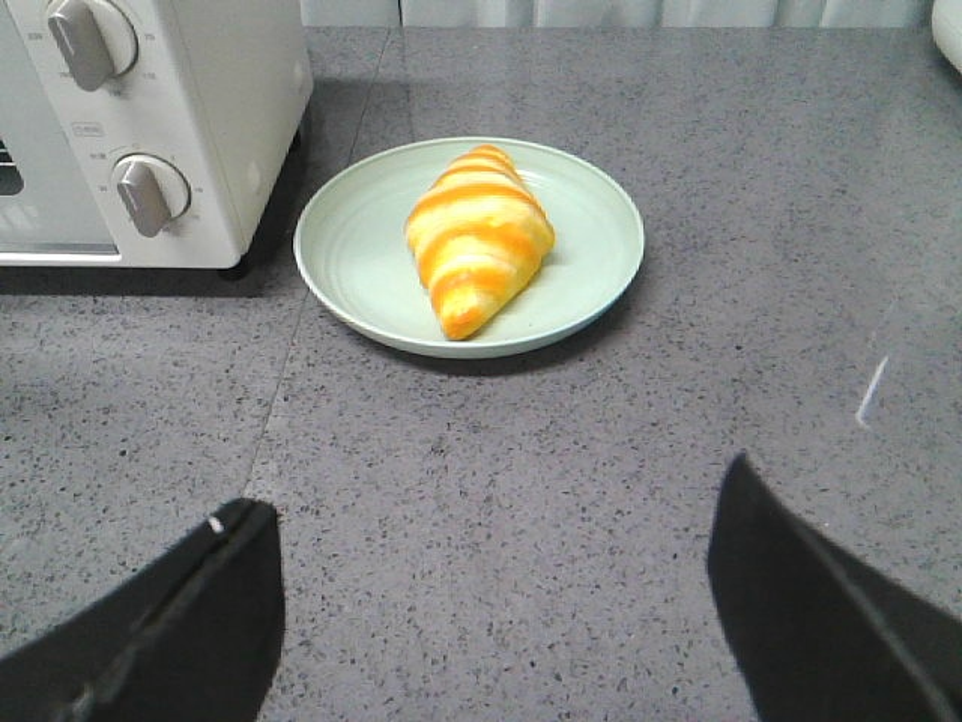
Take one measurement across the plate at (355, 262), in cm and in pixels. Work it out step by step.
Real span: about 19.1 cm
Edges: (295, 248), (642, 248)
Span in pixels = 642 - 295 = 347 px
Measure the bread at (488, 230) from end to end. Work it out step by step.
Real span: about 7.5 cm
Edges: (419, 275), (536, 200)
Span in pixels = sqrt((536 - 419)^2 + (275 - 200)^2) = 139 px
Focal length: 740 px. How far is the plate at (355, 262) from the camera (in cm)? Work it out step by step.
Distance = focal length * real span / span in pixels = 740 * 19.1 / 347 = 40.7 cm
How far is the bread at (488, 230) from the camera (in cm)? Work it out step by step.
Distance = focal length * real span / span in pixels = 740 * 7.5 / 139 = 39.9 cm
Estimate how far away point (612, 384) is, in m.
0.372
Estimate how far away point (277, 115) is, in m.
0.449
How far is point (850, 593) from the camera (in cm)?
8.0
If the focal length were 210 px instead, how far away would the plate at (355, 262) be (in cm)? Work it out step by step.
Distance = focal length * real span / span in pixels = 210 * 19.1 / 347 = 11.6 cm
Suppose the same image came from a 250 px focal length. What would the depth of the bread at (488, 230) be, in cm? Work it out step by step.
Distance = focal length * real span / span in pixels = 250 * 7.5 / 139 = 13.5 cm
